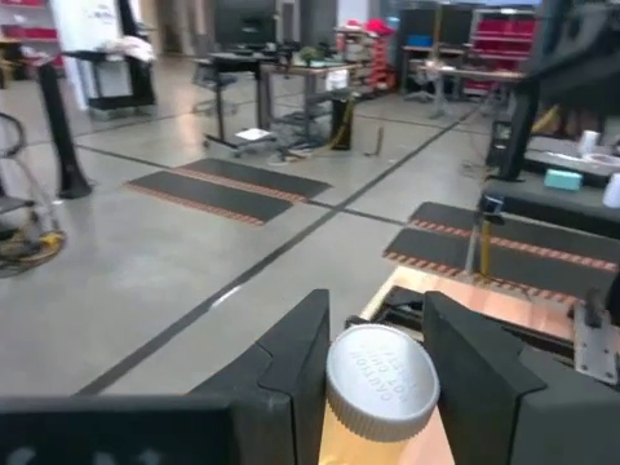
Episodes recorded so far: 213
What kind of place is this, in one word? Workshop
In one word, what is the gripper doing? Grasping
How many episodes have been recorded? 213 episodes
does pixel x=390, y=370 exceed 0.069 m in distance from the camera yes
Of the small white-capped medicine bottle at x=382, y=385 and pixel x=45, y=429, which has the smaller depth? pixel x=45, y=429
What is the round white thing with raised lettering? It is a ridged cap with a caution warning on it.
